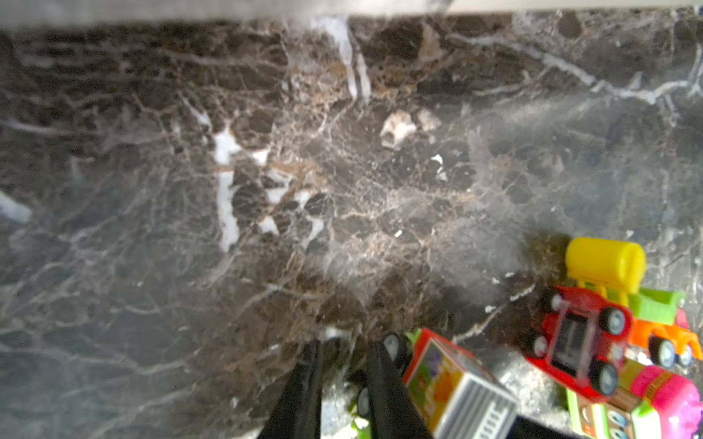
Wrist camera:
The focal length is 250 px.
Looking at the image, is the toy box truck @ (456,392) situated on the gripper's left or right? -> Right
